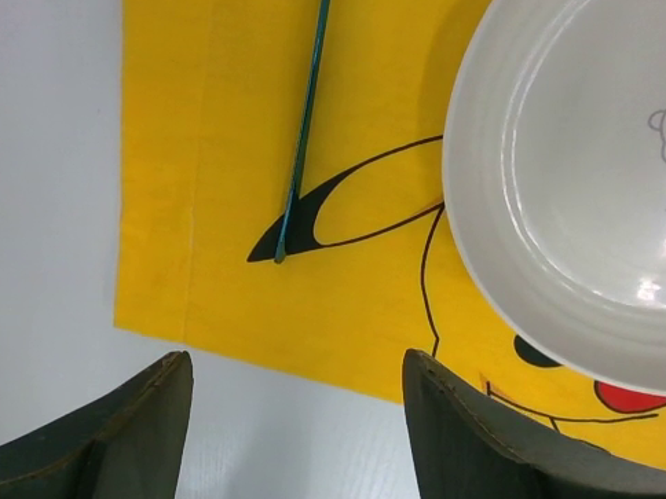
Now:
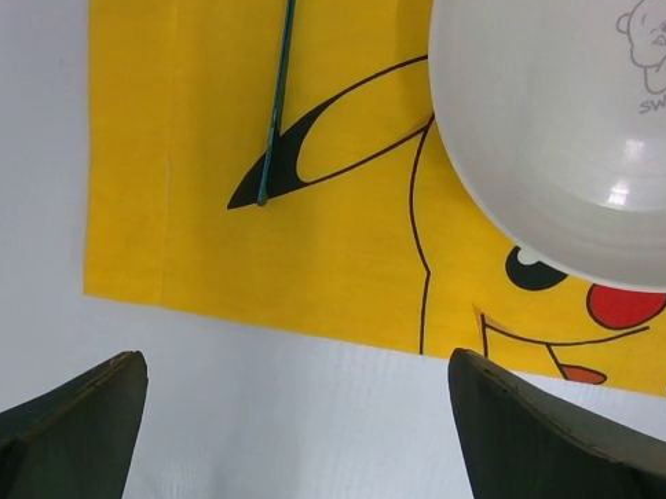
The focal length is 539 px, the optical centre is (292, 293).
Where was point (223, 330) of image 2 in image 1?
[240, 368]
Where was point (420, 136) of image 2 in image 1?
[435, 213]
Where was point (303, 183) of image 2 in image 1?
[319, 245]
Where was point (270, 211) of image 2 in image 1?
[287, 267]
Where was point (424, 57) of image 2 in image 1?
[440, 136]
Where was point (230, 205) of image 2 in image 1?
[249, 259]
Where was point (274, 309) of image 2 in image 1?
[288, 356]
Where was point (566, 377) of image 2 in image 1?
hidden
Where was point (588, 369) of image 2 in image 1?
[590, 444]
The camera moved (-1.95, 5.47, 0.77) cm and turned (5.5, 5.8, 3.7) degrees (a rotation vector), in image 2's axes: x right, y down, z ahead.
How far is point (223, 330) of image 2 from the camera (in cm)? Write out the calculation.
Same point in image 1: (240, 368)
Lens distortion: small
Without the rotation = (240, 368) rotated by (-5.5, -5.8, -3.7) degrees = (190, 428)
Shift in y = 428 − 330 = 98 px
Pixels from centre = 428 − 293 = 135 px
Depth = (focal length × move down − pixels from centre × move ahead) / shift = (539 × 5.47 − 135 × 0.77) / 98 = (2948.33 − 103.95) / 98 = 2844.38 / 98 = 29.0 cm
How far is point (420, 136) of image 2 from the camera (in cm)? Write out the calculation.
Same point in image 1: (435, 213)
Lens distortion: small
Without the rotation = (435, 213) rotated by (-5.5, -5.8, -3.7) degrees = (373, 259)
Shift in y = 259 − 136 = 123 px
Pixels from centre = 259 − 293 = -34 px
Depth = (focal length × move down − pixels from centre × move ahead) / shift = (539 × 5.47 − (-34) × 0.77) / 123 = (2948.33 − (-26.18)) / 123 = 2974.51 / 123 = 24.2 cm
